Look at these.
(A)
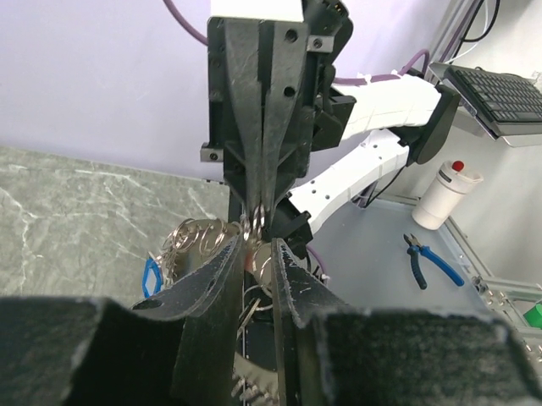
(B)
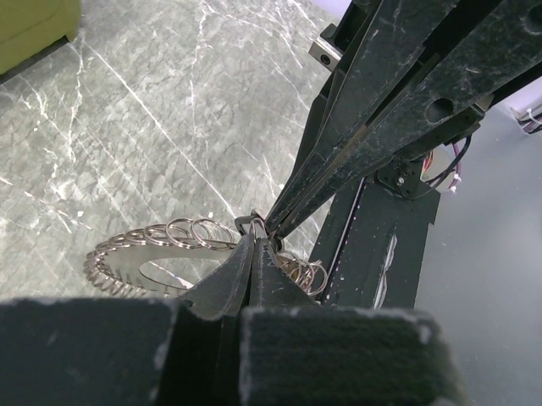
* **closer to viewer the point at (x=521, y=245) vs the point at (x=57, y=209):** The point at (x=57, y=209)
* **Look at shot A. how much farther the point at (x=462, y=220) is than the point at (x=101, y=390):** 105.3 centimeters
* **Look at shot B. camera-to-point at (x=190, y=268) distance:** 37.1 centimeters
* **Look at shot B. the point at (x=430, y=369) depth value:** 3.0 centimeters
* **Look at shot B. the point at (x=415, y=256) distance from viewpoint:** 46.6 centimeters
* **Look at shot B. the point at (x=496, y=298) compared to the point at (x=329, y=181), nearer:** The point at (x=329, y=181)
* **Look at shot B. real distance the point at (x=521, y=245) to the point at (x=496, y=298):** 12.7 centimeters
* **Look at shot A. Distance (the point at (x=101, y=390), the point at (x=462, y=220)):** 124.0 centimeters
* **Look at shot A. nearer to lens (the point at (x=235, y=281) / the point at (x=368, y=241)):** The point at (x=235, y=281)
